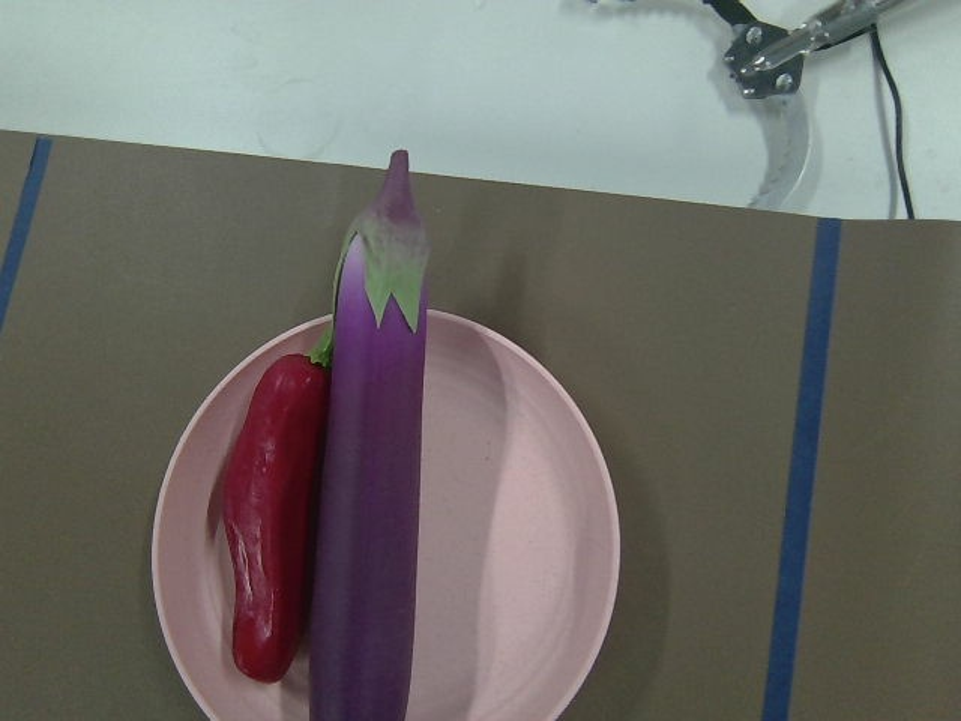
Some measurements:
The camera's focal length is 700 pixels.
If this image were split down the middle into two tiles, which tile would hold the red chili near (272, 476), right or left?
left

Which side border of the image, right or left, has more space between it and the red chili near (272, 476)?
right

